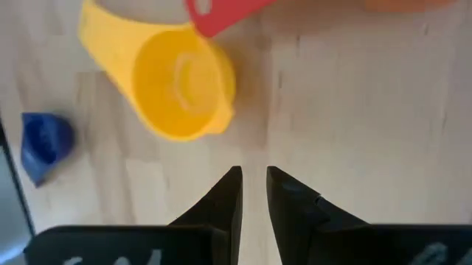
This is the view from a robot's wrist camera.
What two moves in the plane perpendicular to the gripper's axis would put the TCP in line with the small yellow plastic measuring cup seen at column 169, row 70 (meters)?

0.054 m to the left, 0.039 m up

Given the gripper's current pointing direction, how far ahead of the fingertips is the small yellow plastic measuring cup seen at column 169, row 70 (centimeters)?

roughly 6.9 cm

